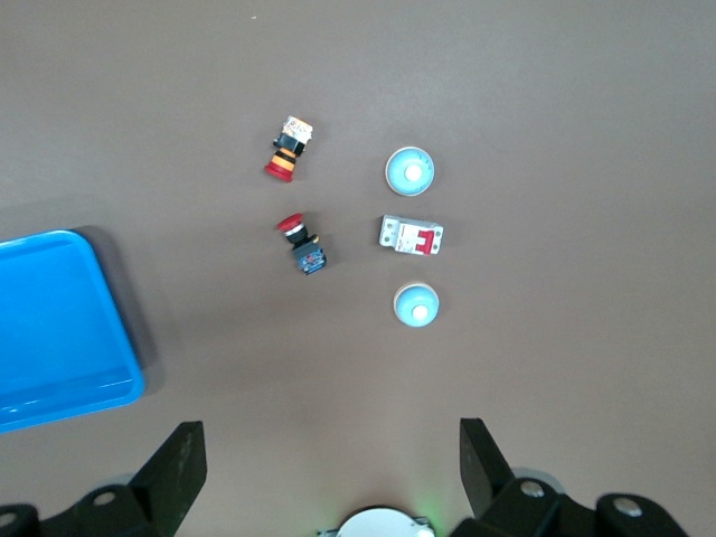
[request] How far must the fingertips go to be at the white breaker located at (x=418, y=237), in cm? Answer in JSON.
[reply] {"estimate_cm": 40.0}
